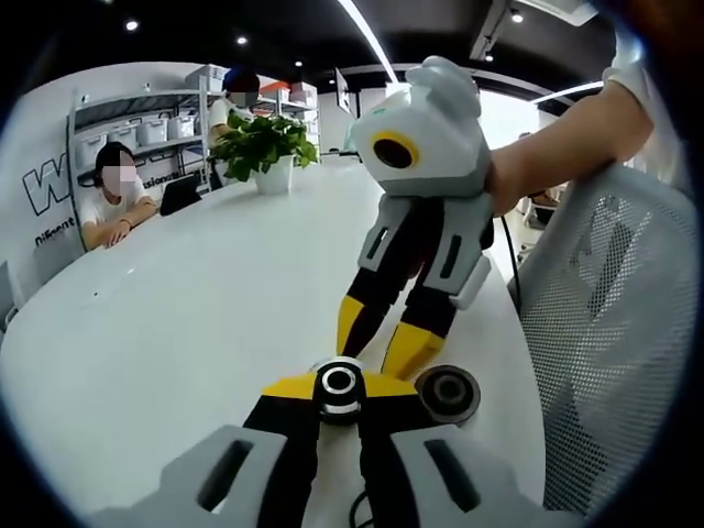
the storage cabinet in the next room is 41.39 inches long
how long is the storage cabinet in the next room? 41.39 inches
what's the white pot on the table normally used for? holding a plant
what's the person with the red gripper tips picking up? the gripper tips are yellow and black, not red
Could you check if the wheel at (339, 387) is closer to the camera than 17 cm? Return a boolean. True
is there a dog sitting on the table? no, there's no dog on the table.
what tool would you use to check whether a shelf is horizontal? a spirit level
